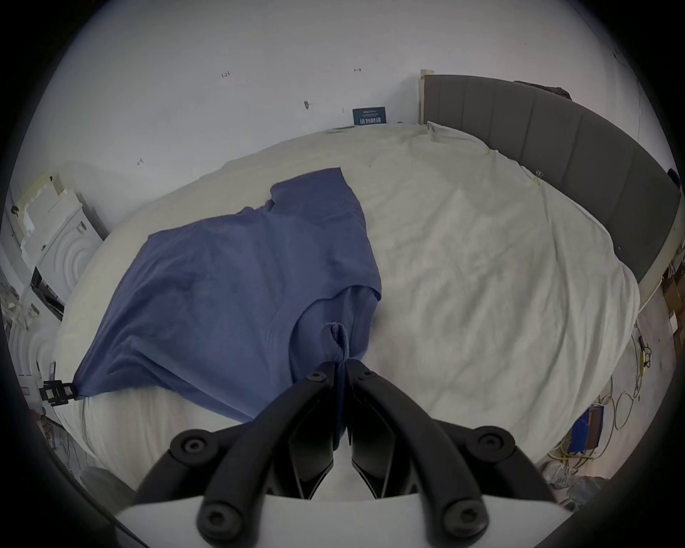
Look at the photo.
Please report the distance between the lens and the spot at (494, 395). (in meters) Roughly 0.143 metres from the viewpoint.
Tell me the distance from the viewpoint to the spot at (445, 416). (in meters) Estimated at 0.143 metres.
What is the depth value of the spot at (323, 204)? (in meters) The spot at (323, 204) sits about 0.308 metres away.
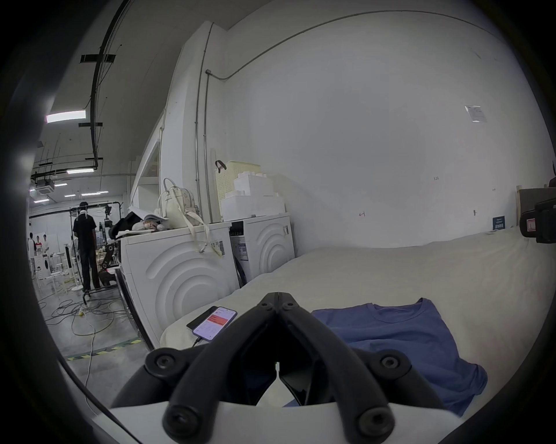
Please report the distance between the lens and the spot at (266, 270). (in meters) Roughly 1.070 metres from the viewpoint.
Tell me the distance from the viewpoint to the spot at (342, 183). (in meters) Estimated at 1.229 metres.
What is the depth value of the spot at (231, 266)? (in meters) The spot at (231, 266) sits about 0.844 metres away.
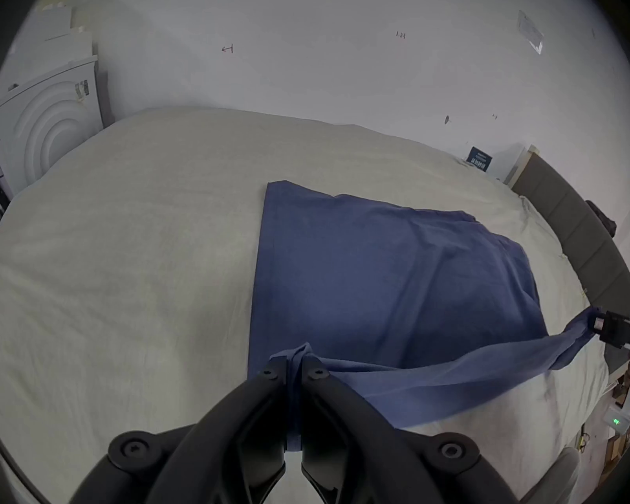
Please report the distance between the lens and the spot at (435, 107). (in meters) Roughly 0.774 metres from the viewpoint.
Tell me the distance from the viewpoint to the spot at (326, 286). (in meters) Estimated at 0.261 metres.
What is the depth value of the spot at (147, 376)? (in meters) The spot at (147, 376) sits about 0.147 metres away.
